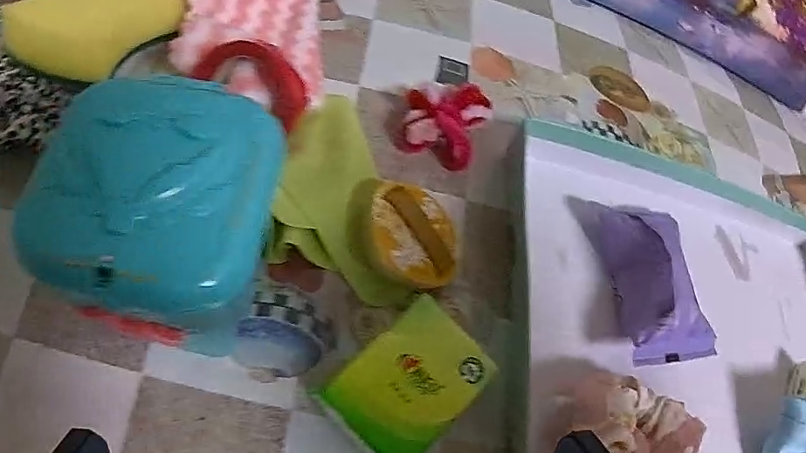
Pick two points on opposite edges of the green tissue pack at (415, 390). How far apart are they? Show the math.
Actual size ≈ 4.7 cm
Edge pixels: (368, 342), (449, 424)
Apparent size = √((449 - 368)² + (424 - 342)²) = 115 px
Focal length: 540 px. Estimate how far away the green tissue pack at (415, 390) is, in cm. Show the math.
Depth = focal length × actual size / apparent size = 540 × 4.7 / 115 = 22.1 cm
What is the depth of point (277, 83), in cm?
23.8
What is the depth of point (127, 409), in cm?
21.2
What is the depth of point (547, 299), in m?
0.252
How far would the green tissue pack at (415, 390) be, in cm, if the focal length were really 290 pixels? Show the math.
Depth = focal length × actual size / apparent size = 290 × 4.7 / 115 = 11.9 cm
